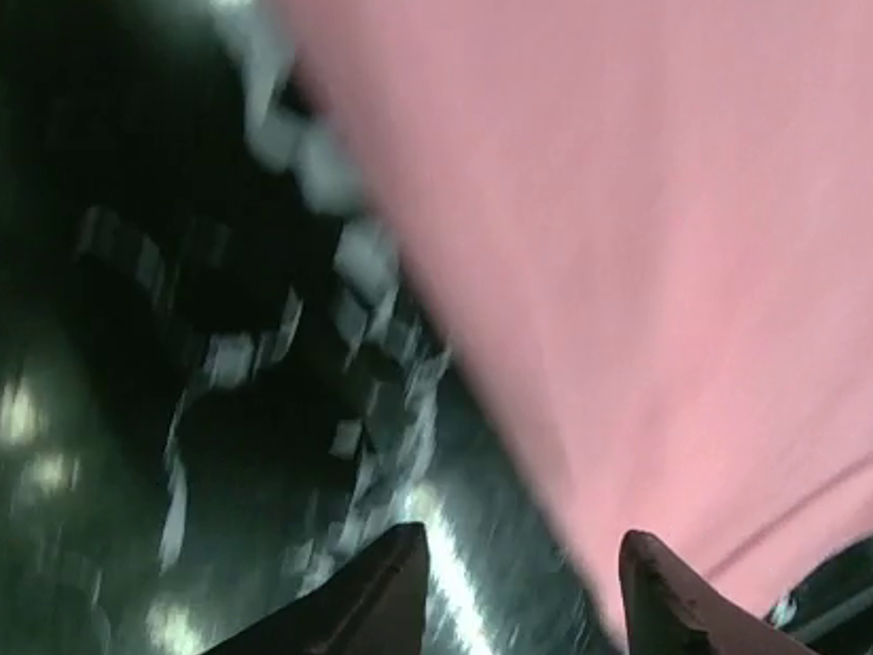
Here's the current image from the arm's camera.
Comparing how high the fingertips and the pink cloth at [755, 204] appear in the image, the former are lower.
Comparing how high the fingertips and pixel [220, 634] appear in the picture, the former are higher.
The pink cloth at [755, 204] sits 78 mm from the gripper's fingertips.
